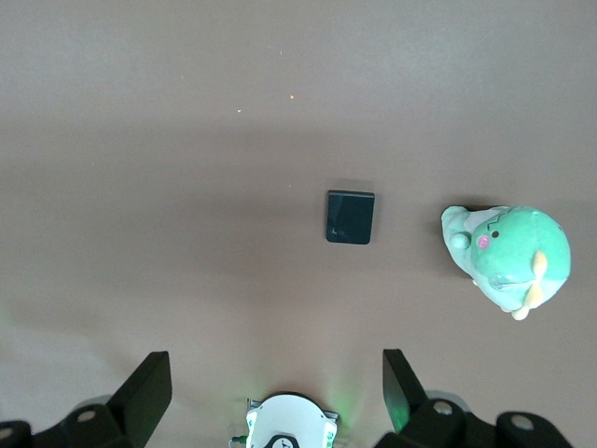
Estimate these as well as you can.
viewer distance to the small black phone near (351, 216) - 573 mm
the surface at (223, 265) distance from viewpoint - 646 mm
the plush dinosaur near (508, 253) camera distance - 398 mm
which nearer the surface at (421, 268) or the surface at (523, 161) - The surface at (523, 161)
